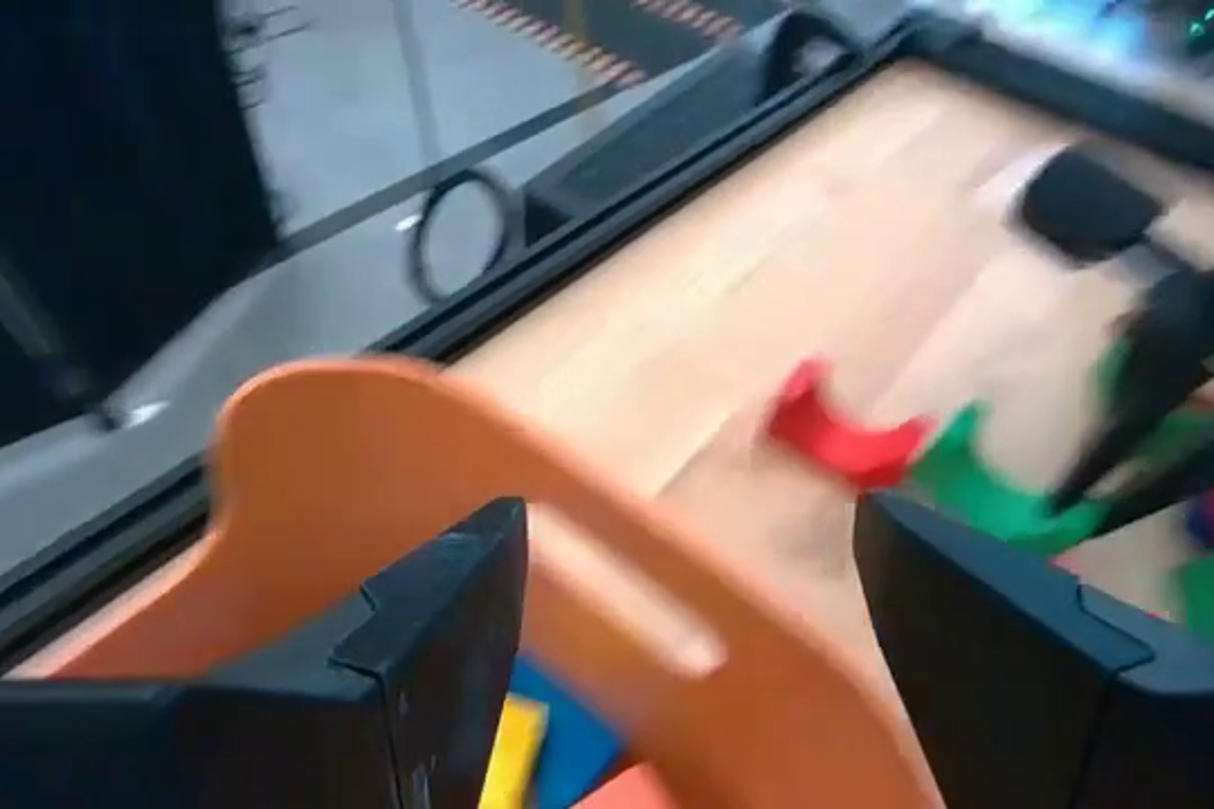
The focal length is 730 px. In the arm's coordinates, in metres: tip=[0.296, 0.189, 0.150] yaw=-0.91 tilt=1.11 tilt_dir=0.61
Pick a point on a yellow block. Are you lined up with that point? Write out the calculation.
Yellow block: at (524, 715)
Where the gripper would land if it went straight down: below the picture
Error right in the picture ≈ -0.024 m
Error up in the picture ≈ 0.019 m
Picture right, in the arm's axes = (cos(yaw), sin(yaw)) = (cos(-0.91), sin(-0.91)) = (0.614, -0.790)
Picture up, in the arm's axes = (-sin(yaw), cos(yaw)) = (0.790, 0.614)
Move = error right · picture right + error up · picture up = -0.024 · (0.614, -0.790) + 0.019 · (0.790, 0.614) = (0.000, 0.031) m
New position = tip + move = (0.296, 0.189) + (0.000, 0.031) = (0.296, 0.220) m
Distance to move = √(0.000² + 0.031²) = 0.031 m
Lined up (within 0.02 m)? 0.031 ≥ 0.02, so no
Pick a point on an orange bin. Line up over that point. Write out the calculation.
Orange bin: at (365, 448)
Where the gripper would land if it went straight down: below the picture
Error right in the picture ≈ -0.070 m
Error up in the picture ≈ 0.060 m
Picture right, in the arm's axes = (cos(yaw), sin(yaw)) = (cos(-0.91), sin(-0.91)) = (0.614, -0.790)
Picture up, in the arm's axes = (-sin(yaw), cos(yaw)) = (0.790, 0.614)
Move = error right · picture right + error up · picture up = -0.070 · (0.614, -0.790) + 0.060 · (0.790, 0.614) = (0.004, 0.092) m
New position = tip + move = (0.296, 0.189) + (0.004, 0.092) = (0.300, 0.281) m
Distance to move = √(0.004² + 0.092²) = 0.092 m
Lined up already (within 0.02 m)? 0.092 ≥ 0.02, so no
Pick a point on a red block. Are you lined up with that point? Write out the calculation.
Red block: at (868, 457)
Where the gripper would land if it went straight down: below the picture
Error right in the picture ≈ 0.111 m
Error up in the picture ≈ 0.136 m
Picture right, in the arm's axes = (cos(yaw), sin(yaw)) = (cos(-0.91), sin(-0.91)) = (0.614, -0.790)
Picture up, in the arm's axes = (-sin(yaw), cos(yaw)) = (0.790, 0.614)
Move = error right · picture right + error up · picture up = 0.111 · (0.614, -0.790) + 0.136 · (0.790, 0.614) = (0.176, -0.004) m
New position = tip + move = (0.296, 0.189) + (0.176, -0.004) = (0.472, 0.185) m
Distance to move = √(0.176² + (-0.004)²) = 0.176 m
Lined up (within 0.02 m)? 0.176 ≥ 0.02, so no
